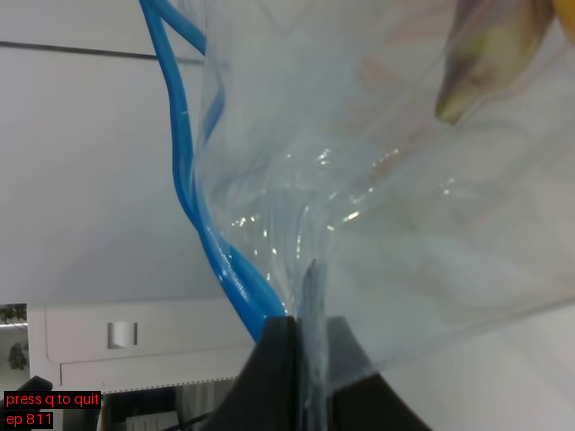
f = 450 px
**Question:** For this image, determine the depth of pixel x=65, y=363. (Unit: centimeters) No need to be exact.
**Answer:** The range from the camera to pixel x=65, y=363 is 31 cm.

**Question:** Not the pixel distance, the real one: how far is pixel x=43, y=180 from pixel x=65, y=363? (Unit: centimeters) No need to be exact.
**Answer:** distance from pixel x=43, y=180 to pixel x=65, y=363 is roughly 13 cm

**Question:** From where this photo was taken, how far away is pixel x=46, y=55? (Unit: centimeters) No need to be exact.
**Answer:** In this image, the depth of pixel x=46, y=55 is roughly 29 cm.

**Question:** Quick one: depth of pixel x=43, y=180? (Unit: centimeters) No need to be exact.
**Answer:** The distance from the camera to pixel x=43, y=180 is 29 cm.

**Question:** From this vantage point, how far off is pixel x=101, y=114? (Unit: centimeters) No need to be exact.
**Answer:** Measured from the camera, pixel x=101, y=114 is 30 cm away.

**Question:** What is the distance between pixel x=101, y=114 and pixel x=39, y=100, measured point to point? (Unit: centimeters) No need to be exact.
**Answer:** Straight-line distance, pixel x=101, y=114 to pixel x=39, y=100: 4 cm.

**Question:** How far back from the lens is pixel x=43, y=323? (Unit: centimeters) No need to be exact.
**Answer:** The camera sees pixel x=43, y=323 at a depth of 31 cm.

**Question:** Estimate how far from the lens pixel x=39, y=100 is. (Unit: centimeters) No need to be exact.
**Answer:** The range from the camera to pixel x=39, y=100 is 29 cm.

